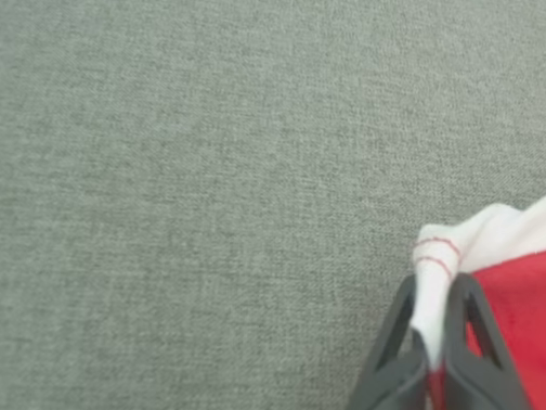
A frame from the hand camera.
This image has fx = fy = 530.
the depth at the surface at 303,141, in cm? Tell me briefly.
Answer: Relative to the camera, the surface at 303,141 sits at a depth of 15.7 centimeters.
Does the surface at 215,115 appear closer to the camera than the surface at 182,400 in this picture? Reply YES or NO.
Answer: NO
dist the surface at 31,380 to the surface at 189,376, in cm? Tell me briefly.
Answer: The surface at 31,380 and the surface at 189,376 sit about 2.9 centimeters from each other.
